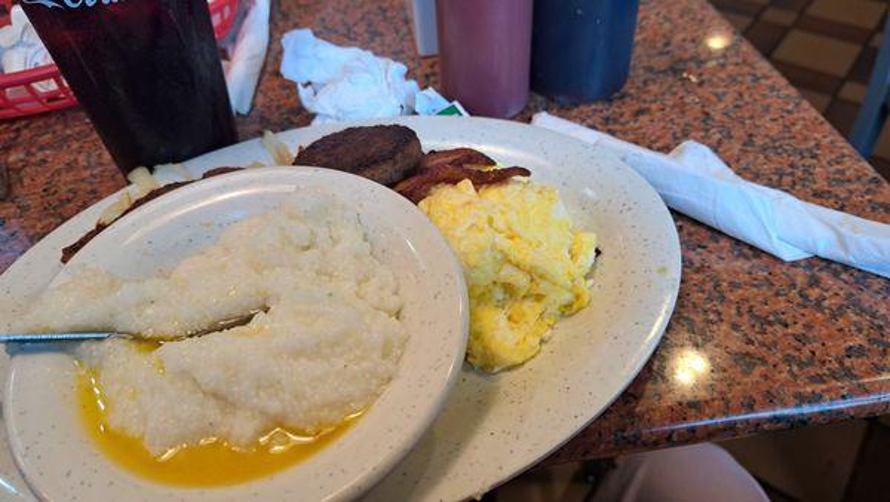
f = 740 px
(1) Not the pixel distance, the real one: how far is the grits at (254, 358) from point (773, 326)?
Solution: 22.2 cm
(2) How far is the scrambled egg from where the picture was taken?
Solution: 32.9 cm
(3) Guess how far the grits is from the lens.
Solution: 25.7 cm
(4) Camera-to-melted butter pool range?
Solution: 25.9 cm
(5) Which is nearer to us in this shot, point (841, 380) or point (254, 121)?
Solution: point (841, 380)
